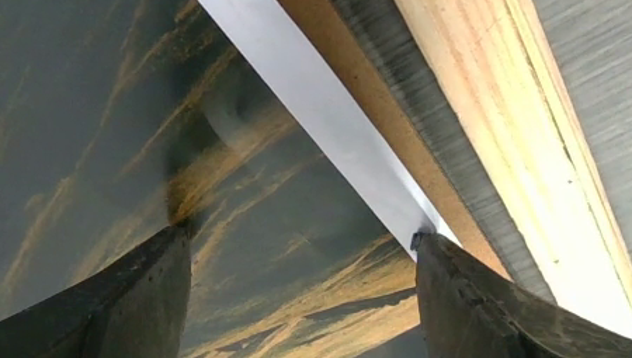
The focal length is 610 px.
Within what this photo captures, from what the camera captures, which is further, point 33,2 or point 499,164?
point 499,164

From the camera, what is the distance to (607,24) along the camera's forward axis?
11.3 centimetres

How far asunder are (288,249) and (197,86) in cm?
5.2

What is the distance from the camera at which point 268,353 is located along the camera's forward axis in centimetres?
18.7

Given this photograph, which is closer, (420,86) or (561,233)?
(420,86)

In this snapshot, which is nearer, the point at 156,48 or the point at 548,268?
the point at 156,48

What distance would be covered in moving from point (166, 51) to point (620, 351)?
0.295ft

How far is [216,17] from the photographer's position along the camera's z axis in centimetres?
11.1

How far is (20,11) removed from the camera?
0.360ft

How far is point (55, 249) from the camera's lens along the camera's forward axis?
6.09 inches

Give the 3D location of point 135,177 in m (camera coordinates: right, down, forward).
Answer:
(-0.041, 0.000, 0.138)

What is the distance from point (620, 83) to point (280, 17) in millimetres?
69

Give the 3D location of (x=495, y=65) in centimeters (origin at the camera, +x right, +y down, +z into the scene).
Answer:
(3.5, -2.2, 11.8)

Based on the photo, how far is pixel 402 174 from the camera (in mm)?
138

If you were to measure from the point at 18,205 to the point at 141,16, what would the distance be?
0.063m

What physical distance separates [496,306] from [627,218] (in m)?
0.072

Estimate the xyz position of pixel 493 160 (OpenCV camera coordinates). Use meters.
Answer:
(0.039, -0.004, 0.135)

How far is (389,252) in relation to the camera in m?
0.155

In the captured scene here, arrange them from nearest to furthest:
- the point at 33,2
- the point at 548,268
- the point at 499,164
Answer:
the point at 33,2 → the point at 499,164 → the point at 548,268

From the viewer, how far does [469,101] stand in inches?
4.88

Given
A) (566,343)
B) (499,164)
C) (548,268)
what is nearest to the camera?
(566,343)

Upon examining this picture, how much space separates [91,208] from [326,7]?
0.248 ft

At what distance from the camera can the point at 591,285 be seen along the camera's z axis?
0.166m
